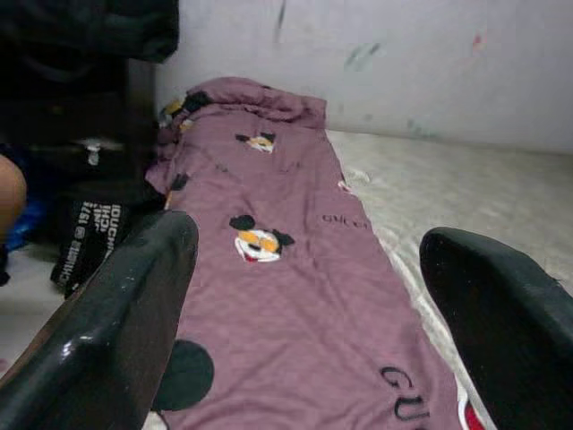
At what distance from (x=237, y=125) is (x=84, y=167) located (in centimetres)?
45.8

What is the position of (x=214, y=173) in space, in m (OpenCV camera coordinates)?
(-0.184, -0.102, 0.891)

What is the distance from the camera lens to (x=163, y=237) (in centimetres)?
8.0

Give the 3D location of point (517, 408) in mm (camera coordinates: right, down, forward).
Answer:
(42, 35, 66)

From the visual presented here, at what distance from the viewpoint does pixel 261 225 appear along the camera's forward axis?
30.07 inches

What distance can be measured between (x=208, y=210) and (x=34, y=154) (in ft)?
1.692

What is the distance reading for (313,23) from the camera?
1221mm

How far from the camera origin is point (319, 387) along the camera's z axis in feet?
1.543

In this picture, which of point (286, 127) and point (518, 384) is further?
point (286, 127)

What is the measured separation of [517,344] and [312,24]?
1.337m

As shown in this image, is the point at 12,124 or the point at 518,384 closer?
the point at 518,384

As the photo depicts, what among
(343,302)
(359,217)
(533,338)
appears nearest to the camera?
(533,338)

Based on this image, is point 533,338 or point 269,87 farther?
point 269,87

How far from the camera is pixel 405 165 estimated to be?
1.236 m

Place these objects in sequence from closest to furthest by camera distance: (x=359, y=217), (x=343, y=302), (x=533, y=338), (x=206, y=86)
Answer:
(x=533, y=338) → (x=343, y=302) → (x=359, y=217) → (x=206, y=86)

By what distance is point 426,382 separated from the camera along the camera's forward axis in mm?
491

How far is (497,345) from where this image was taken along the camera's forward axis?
0.071 meters

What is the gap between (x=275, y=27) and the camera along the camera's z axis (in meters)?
1.204

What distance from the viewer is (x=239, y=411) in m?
0.424

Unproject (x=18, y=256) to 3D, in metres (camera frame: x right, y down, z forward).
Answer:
(-0.835, 0.128, 1.112)

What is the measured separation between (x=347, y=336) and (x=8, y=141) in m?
0.924

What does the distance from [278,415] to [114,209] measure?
0.727m

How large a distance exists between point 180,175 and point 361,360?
0.626m
